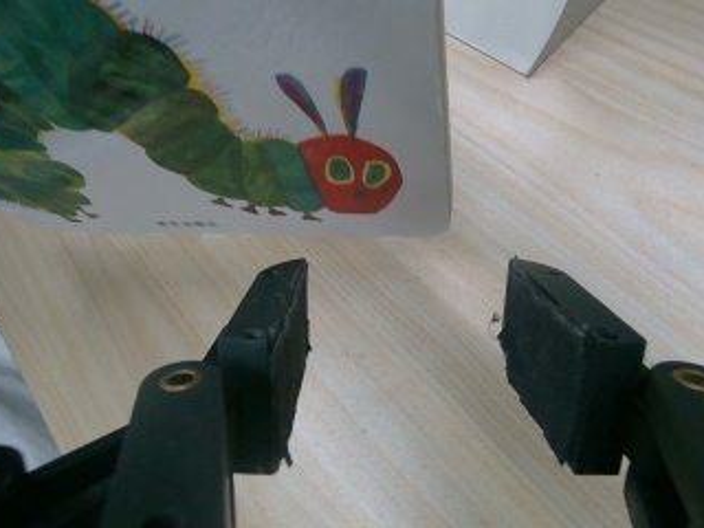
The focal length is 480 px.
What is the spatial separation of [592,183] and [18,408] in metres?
0.31

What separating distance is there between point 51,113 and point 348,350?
0.408ft

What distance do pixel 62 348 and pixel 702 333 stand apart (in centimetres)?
26.9

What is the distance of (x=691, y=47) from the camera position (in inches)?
7.53

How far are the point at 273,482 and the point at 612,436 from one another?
14.2cm

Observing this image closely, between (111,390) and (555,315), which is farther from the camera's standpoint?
(111,390)

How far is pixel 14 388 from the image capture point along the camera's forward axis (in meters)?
0.27

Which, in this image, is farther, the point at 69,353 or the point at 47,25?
the point at 69,353

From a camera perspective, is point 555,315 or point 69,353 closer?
point 555,315

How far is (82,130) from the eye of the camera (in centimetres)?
12.6

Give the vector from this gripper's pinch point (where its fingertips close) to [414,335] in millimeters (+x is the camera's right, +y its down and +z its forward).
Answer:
(13, 21, 72)

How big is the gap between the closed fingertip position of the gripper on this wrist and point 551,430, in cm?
4.5

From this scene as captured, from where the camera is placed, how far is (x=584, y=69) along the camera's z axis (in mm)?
202

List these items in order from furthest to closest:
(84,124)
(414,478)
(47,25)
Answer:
(414,478)
(84,124)
(47,25)

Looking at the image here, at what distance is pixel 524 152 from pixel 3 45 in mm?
174

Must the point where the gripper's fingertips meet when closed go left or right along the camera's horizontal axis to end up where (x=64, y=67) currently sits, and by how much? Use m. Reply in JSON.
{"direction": "left", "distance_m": 0.075}

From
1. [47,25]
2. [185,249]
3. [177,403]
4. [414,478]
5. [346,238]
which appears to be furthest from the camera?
[185,249]

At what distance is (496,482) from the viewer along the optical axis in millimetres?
160

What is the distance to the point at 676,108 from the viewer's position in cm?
18.5

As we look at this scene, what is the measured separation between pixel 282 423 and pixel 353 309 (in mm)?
122

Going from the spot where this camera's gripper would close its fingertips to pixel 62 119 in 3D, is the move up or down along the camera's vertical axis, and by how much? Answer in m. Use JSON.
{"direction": "up", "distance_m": 0.043}

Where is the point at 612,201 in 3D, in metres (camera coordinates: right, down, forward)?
(0.100, -0.024, 0.180)

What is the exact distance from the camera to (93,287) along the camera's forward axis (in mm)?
239

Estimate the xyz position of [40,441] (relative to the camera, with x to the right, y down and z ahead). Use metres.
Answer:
(-0.160, 0.091, 0.249)

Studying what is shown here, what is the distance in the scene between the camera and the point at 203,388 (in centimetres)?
6.4

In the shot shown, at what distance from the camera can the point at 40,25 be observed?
0.10 m

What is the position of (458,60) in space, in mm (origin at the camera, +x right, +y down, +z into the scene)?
(50, -95, 221)
